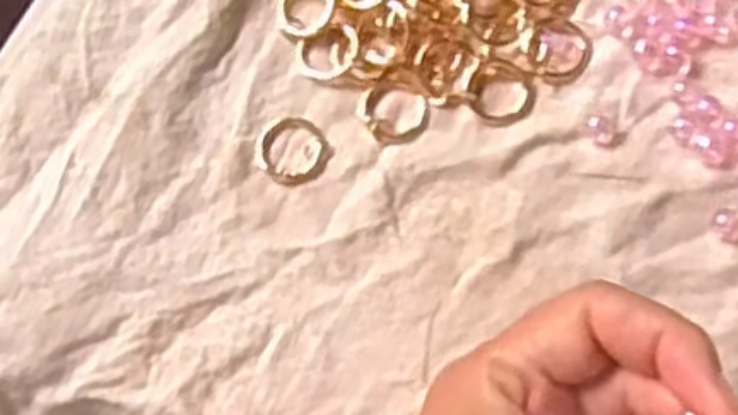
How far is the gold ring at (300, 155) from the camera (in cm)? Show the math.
Edge pixels: (255, 151), (332, 151)
Actual span ~ 2.6 cm
Apparent span = 332 - 255 = 77 px
Focal length ~ 1150 px
Distance = focal length * actual span / apparent span = 1150 * 2.6 / 77 = 38.8 cm
